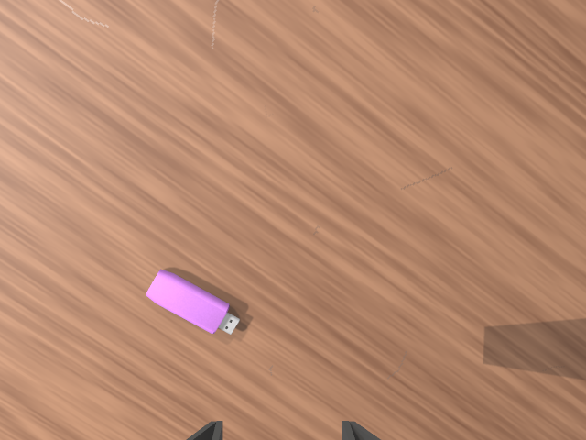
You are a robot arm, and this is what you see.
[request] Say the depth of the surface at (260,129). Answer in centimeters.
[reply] Close to 21.5 centimeters.
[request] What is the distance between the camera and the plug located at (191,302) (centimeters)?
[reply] I'd say 21.9 centimeters.
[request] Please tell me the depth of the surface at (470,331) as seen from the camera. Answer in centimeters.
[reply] Its depth is about 23.8 centimeters.
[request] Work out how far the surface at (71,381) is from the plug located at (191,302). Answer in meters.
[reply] It's about 0.071 meters.
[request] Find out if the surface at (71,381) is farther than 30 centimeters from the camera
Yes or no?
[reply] No
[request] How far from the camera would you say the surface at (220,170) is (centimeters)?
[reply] 21.7 centimeters, roughly.
